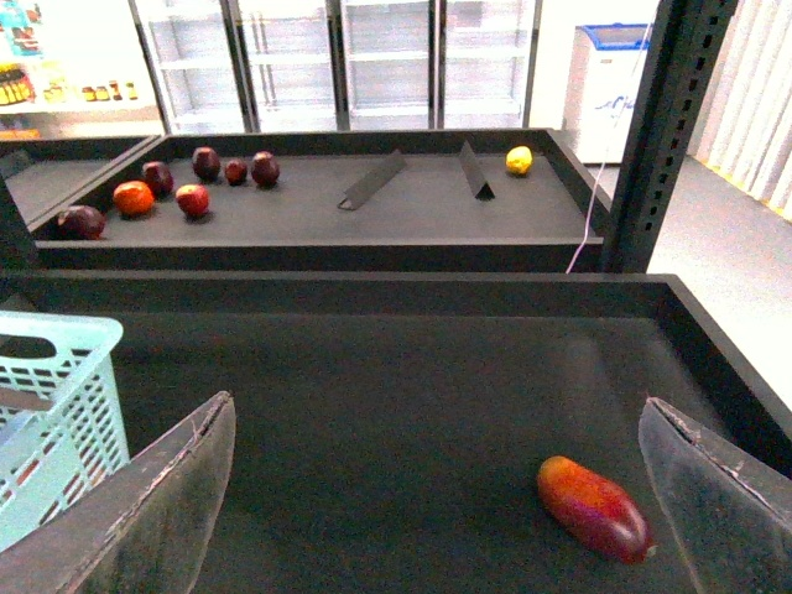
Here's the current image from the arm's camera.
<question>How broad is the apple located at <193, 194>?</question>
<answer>69 millimetres</answer>
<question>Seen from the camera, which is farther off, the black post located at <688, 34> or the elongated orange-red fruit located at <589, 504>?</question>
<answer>the black post</answer>
